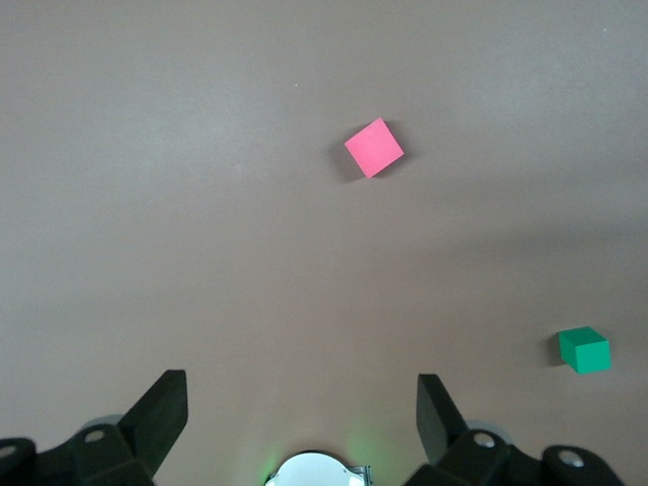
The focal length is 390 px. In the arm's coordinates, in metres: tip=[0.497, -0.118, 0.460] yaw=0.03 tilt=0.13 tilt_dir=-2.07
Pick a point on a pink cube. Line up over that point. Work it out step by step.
Pink cube: at (375, 147)
Spot straight below the gripper: (339, 228)
Gap right in the image ≈ 0.053 m
Gap up in the image ≈ 0.120 m
Image right, in the arm's axes = (cos(yaw), sin(yaw)) = (cos(0.03), sin(0.03)) = (1.000, 0.030)
Image up, in the arm's axes = (-sin(yaw), cos(yaw)) = (-0.030, 1.000)
Move = gap right × image right + gap up × image up = 0.053 × (1.000, 0.030) + 0.120 × (-0.030, 1.000) = (0.049, 0.122) m
Target = tip + move = (0.497, -0.118) + (0.049, 0.122) = (0.546, 0.004) m
Distance to move = √(0.049² + 0.122²) = 0.131 m
Lined up before moving (within 0.02 m)? 0.131 ≥ 0.02, so no
